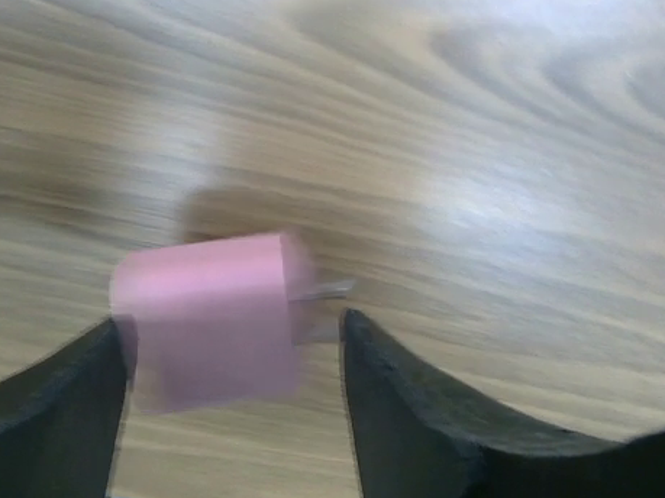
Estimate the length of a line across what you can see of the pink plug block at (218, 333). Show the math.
Actual span ≈ 4.2 cm
Edge pixels: (206, 242), (227, 401)
Span in the image = √((227 - 206)² + (401 - 242)²) = 160 px
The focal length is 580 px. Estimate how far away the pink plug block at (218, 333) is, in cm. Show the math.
Distance = focal length × actual span / span in the image = 580 × 4.2 / 160 = 15.2 cm
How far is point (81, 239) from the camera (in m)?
0.187
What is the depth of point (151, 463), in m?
0.218
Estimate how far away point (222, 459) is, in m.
0.212
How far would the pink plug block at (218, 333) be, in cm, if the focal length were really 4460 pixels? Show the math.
Distance = focal length × actual span / span in the image = 4460 × 4.2 / 160 = 117.1 cm
